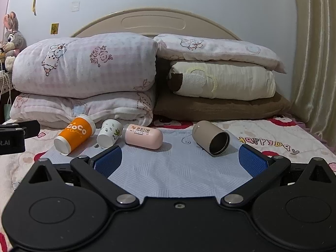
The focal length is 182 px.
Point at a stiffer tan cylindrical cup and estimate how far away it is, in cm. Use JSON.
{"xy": [211, 137], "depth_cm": 48.1}
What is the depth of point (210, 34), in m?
1.080
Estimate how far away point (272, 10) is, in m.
1.094
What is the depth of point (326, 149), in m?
0.520
